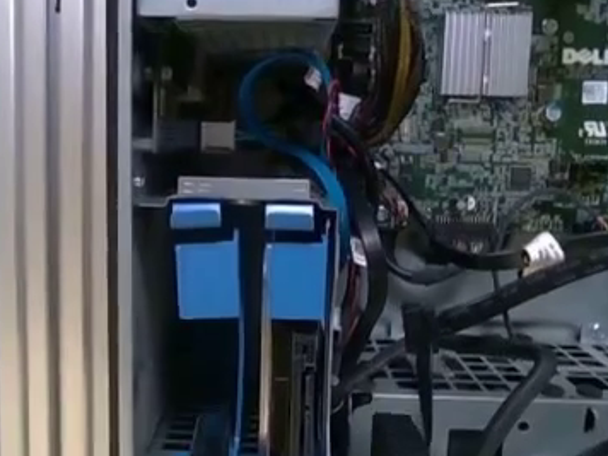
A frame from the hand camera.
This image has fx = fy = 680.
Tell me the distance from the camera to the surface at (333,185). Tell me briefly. Looks like 26.9 cm.
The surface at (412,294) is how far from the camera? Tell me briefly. Around 37.8 cm.
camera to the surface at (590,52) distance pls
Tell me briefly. Maybe 35.7 cm.
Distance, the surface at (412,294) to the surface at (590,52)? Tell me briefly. Around 15.5 cm.
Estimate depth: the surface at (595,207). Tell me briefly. 36.9 cm, roughly.
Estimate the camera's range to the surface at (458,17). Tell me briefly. Maybe 34.7 cm.
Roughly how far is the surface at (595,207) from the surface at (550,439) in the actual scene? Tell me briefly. Close to 13.2 cm.
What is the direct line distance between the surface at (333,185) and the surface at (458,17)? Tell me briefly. Close to 13.5 cm.
